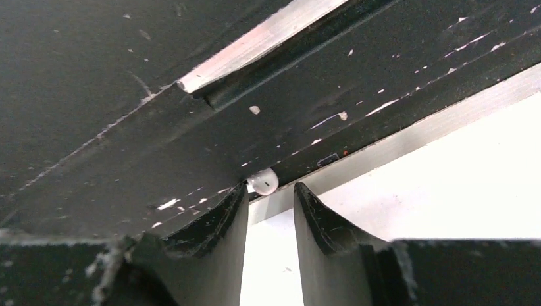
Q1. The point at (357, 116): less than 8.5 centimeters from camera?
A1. Nope.

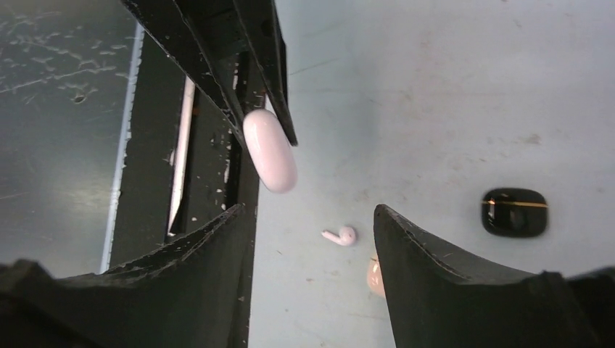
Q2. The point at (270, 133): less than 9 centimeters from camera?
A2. Nope.

